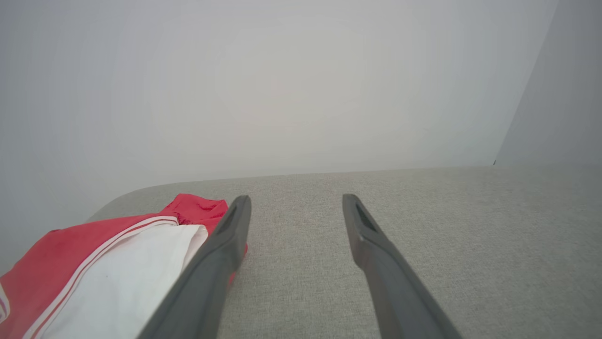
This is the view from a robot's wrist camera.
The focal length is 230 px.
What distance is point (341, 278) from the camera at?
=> 0.234 m
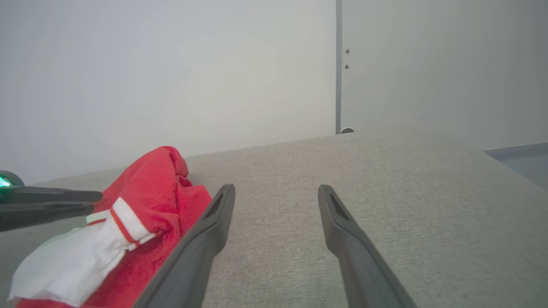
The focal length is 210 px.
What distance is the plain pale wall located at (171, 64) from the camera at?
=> 0.500 m
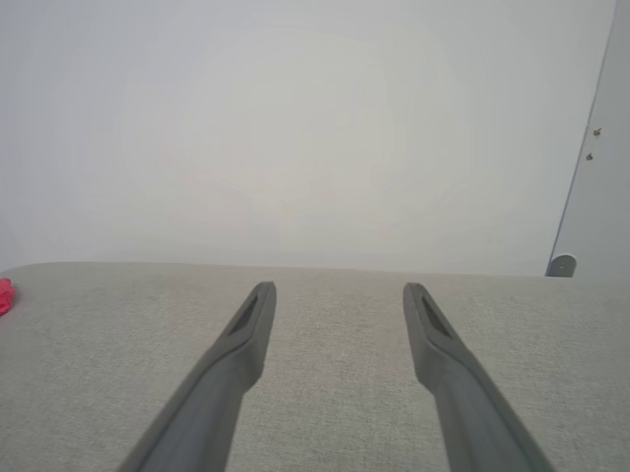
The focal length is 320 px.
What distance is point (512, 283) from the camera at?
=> 0.348 m
